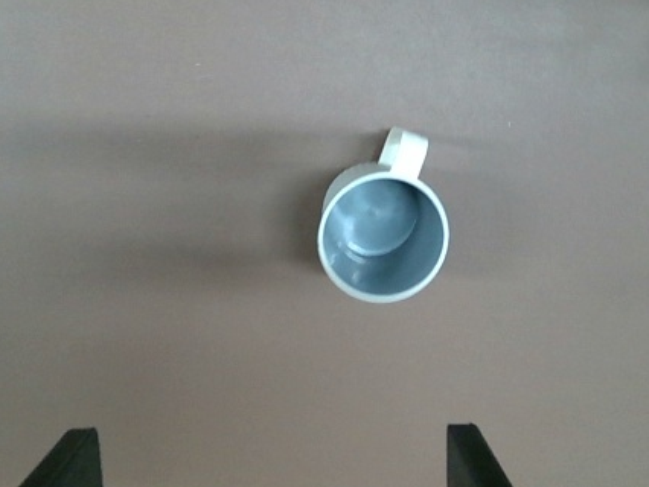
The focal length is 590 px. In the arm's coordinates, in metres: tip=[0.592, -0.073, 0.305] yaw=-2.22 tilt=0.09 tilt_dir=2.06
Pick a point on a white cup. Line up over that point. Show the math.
White cup: pixel (383, 232)
Where the gripper would land: (311, 219)
Gap right in the image ≈ 0.055 m
Gap up in the image ≈ -0.008 m
Image right, in the arm's axes = (cos(yaw), sin(yaw)) = (cos(-2.22), sin(-2.22)) = (-0.605, -0.797)
Image up, in the arm's axes = (-sin(yaw), cos(yaw)) = (0.797, -0.605)
Move = gap right * image right + gap up * image up = 0.055 * (-0.605, -0.797) + (-0.008) * (0.797, -0.605) = (-0.040, -0.039) m
Target = tip + move = (0.592, -0.073) + (-0.040, -0.039) = (0.552, -0.112) m
Distance to move = sqrt((-0.040)^2 + (-0.039)^2) = 0.056 m
Lined up to begin with (within 0.02 m)? 0.056 >= 0.02, so no
